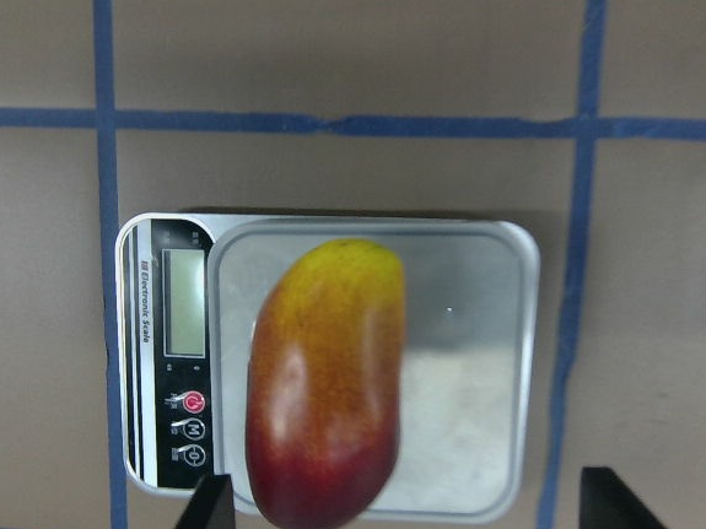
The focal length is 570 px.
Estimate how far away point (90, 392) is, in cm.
31.6
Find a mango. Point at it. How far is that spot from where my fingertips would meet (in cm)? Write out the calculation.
Where the fingertips would meet: pixel (402, 483), depth ≈ 16.0 cm
Mango: pixel (323, 436), depth ≈ 20.6 cm
Forward = object depth - fingertip depth = 20.6 - 16.0 = 4.6 cm
Right of the fingertips ≈ -2.5 cm
Down from the fingertips ≈ -0.1 cm
Distance = √(forward² + right² + down²) = √(4.6² + (-2.5)² + (-0.1)²) = 5.2 cm
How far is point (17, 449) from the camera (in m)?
0.33
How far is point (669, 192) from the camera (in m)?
0.28
